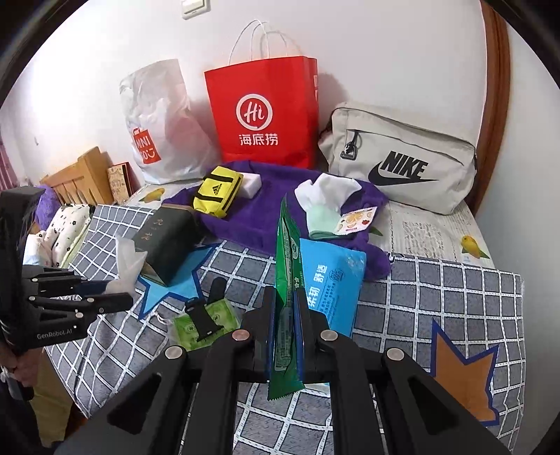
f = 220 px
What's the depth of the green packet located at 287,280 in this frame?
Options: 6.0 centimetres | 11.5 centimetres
11.5 centimetres
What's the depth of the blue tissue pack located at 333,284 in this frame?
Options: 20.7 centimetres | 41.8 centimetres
20.7 centimetres
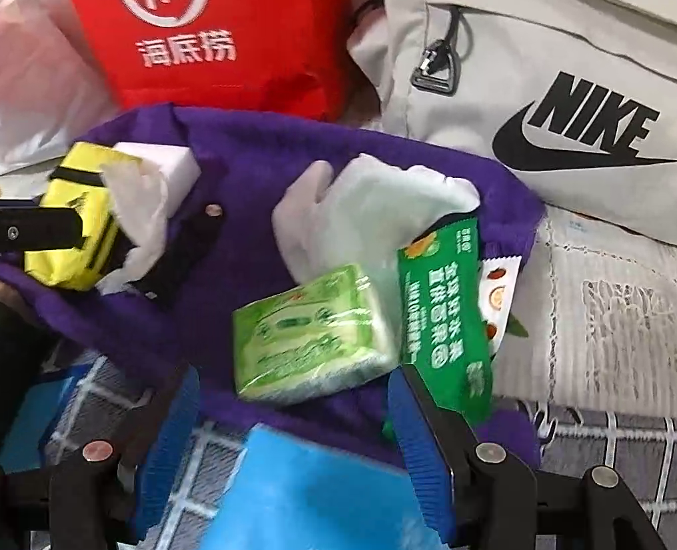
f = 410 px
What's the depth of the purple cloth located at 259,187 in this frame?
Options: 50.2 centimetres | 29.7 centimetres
29.7 centimetres
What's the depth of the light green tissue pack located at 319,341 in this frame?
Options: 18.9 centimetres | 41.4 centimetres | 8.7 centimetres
18.9 centimetres
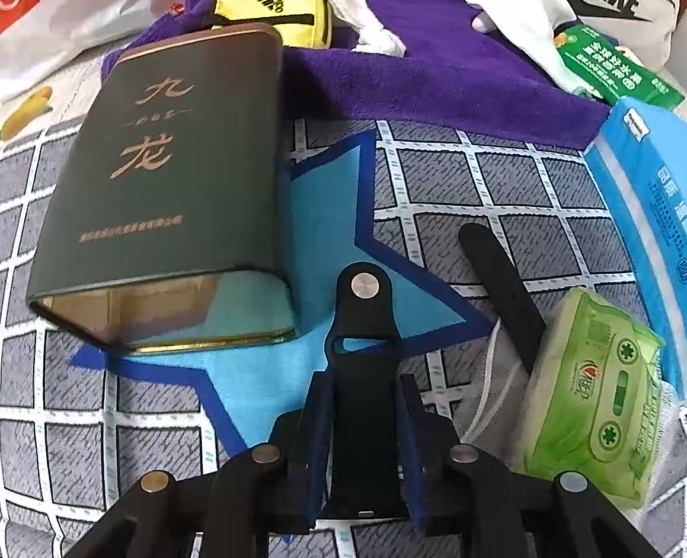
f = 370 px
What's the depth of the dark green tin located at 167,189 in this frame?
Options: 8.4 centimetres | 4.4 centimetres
8.4 centimetres
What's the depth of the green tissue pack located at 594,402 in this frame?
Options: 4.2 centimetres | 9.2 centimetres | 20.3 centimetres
9.2 centimetres
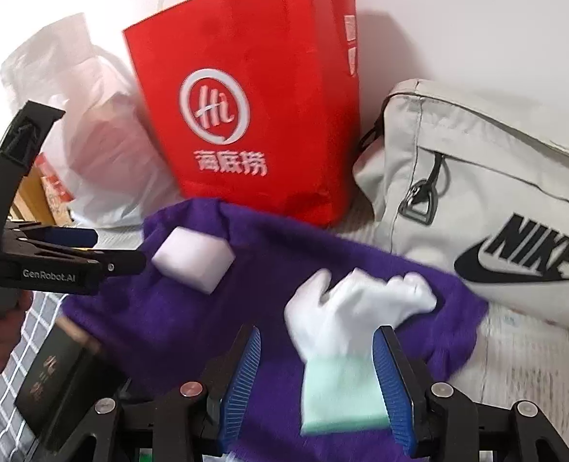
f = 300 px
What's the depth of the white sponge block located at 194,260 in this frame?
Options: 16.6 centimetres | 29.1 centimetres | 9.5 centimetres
29.1 centimetres
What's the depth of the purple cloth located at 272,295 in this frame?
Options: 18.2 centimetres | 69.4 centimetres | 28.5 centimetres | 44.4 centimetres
28.5 centimetres
